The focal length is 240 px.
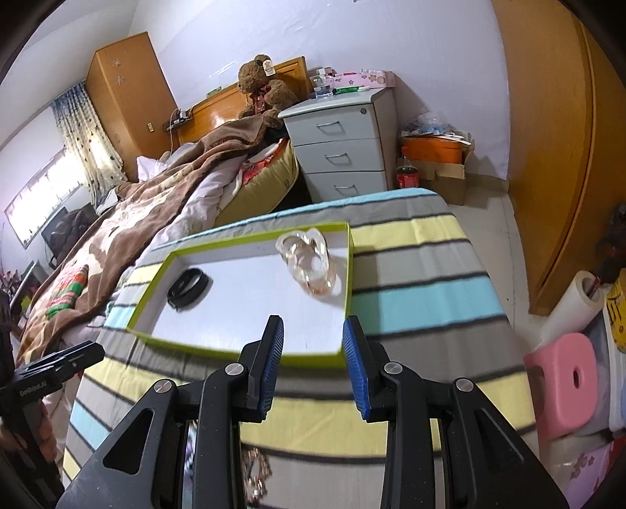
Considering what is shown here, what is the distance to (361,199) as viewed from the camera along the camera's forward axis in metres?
0.344

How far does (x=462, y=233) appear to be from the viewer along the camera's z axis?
239 millimetres

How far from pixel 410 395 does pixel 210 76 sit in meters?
2.109

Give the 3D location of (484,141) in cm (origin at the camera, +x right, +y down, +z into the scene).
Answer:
(89.3, -62.6, 88.1)

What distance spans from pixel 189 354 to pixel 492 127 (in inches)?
56.10

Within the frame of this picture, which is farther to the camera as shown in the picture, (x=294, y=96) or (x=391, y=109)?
(x=294, y=96)

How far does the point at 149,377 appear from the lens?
215 millimetres

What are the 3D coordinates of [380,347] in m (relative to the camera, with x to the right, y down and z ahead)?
(0.028, 0.034, 0.092)

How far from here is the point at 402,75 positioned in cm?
86.4

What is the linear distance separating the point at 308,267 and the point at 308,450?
0.521ft

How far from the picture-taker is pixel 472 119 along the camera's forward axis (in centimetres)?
84.2

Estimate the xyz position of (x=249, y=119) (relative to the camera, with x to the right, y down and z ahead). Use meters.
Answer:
(-0.309, -0.713, 1.020)

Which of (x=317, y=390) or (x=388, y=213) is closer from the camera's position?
(x=317, y=390)

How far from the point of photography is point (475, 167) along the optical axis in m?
1.009

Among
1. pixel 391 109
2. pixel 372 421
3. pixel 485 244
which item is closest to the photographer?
pixel 372 421

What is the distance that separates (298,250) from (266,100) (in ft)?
3.387

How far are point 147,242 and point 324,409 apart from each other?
0.711 m

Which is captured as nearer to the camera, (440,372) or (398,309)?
(440,372)

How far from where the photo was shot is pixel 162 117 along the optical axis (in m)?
1.595

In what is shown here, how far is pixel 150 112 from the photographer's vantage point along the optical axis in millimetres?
1478

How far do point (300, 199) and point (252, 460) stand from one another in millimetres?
1179

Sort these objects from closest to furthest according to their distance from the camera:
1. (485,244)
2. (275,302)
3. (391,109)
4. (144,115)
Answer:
(275,302)
(485,244)
(391,109)
(144,115)

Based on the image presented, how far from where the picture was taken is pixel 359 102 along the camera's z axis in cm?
70.1
